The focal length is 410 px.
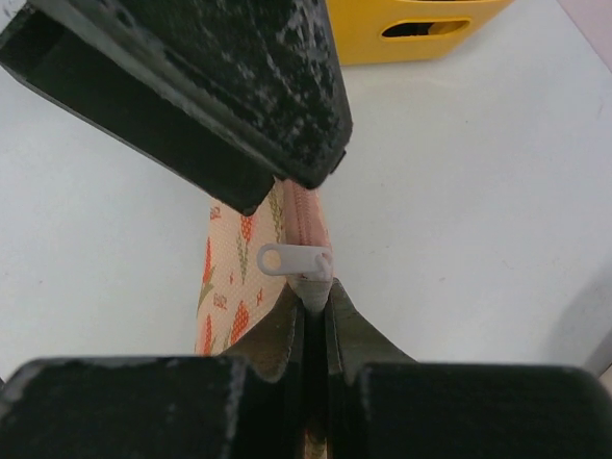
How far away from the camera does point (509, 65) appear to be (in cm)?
47.0

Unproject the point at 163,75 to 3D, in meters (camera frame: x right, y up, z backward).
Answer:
(-0.021, 0.023, -0.062)

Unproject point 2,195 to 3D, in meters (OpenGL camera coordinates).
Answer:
(-0.231, 0.026, -0.315)

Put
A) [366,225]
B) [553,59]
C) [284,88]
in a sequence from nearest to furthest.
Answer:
[284,88] < [366,225] < [553,59]

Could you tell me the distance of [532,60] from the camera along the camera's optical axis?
480 mm

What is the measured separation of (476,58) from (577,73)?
146 millimetres

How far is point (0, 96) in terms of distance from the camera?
32.8 centimetres

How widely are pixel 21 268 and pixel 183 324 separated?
126 mm

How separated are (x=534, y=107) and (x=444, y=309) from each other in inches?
10.56

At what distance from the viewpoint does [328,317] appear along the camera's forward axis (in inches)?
4.02

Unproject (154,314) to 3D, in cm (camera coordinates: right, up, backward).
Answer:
(-11.9, -6.8, -32.2)

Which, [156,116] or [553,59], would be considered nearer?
[156,116]

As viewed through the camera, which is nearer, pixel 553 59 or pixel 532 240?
pixel 532 240

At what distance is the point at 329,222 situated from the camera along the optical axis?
375 mm

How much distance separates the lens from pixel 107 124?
113 millimetres

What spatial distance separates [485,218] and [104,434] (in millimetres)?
437

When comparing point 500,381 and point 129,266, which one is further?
point 129,266

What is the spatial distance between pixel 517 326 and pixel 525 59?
1.029ft

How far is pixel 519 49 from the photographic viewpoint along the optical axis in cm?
47.9

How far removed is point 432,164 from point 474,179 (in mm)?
50

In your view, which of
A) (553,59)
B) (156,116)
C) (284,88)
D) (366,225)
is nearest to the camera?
(284,88)

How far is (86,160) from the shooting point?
1.096 ft

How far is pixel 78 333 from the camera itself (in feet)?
1.009
